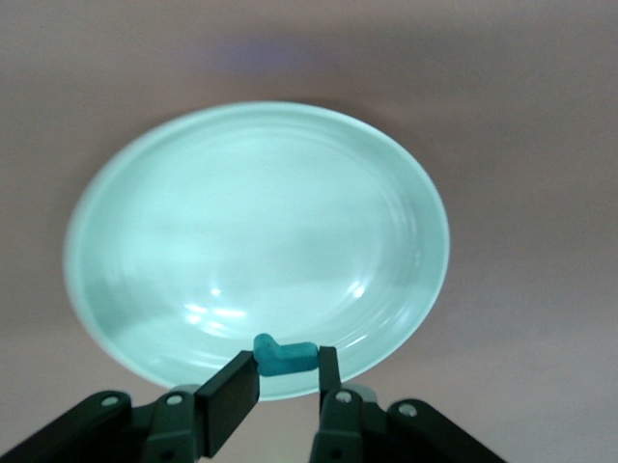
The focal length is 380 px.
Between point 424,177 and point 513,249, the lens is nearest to point 424,177.
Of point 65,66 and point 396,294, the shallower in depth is point 65,66.
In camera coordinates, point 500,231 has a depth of 238 mm.
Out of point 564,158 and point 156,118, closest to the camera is point 156,118.
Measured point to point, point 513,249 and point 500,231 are 20 mm apart.
